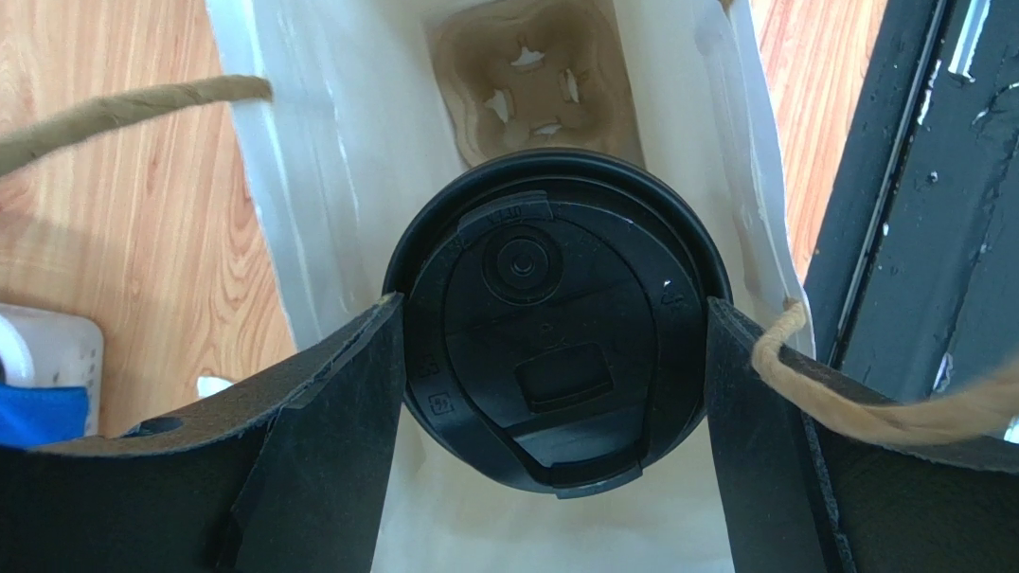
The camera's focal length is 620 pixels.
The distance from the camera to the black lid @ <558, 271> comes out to 0.138 m.
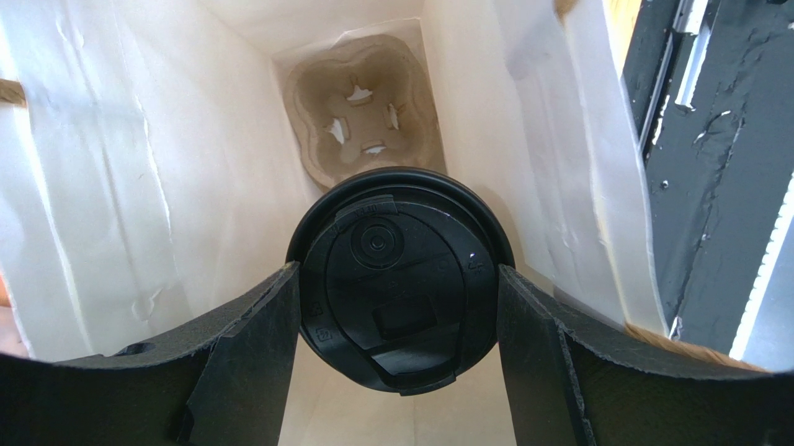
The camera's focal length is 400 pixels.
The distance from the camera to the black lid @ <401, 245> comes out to 0.138 m.
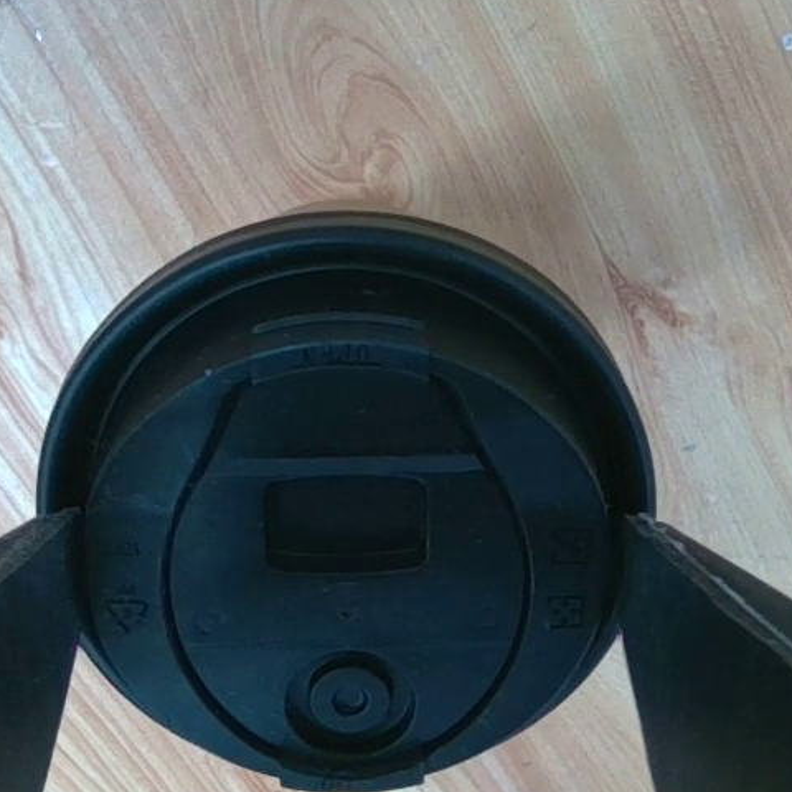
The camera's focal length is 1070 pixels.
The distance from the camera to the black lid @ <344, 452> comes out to 0.134 m.
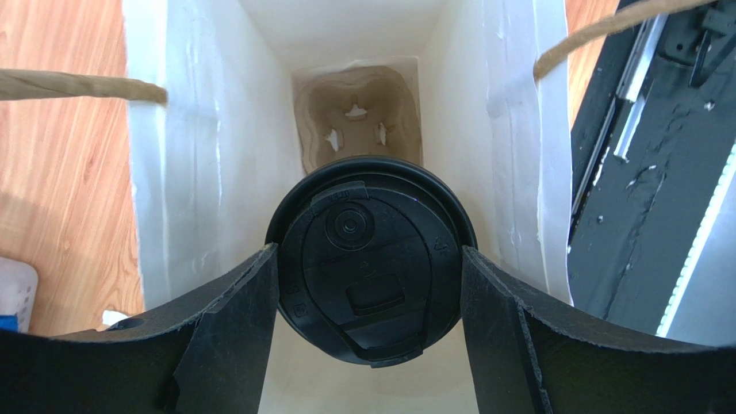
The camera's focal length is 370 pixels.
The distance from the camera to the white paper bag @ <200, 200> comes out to 0.140 m.
